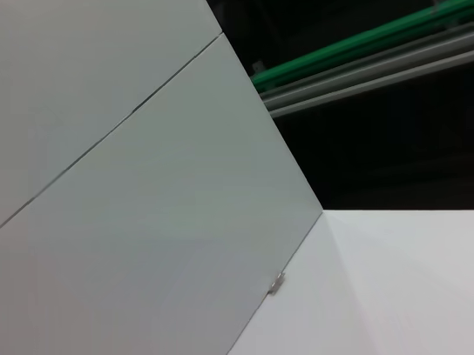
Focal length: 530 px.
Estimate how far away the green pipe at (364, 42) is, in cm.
219.2
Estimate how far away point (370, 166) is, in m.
2.83
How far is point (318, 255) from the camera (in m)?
0.93
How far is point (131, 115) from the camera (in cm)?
75.0
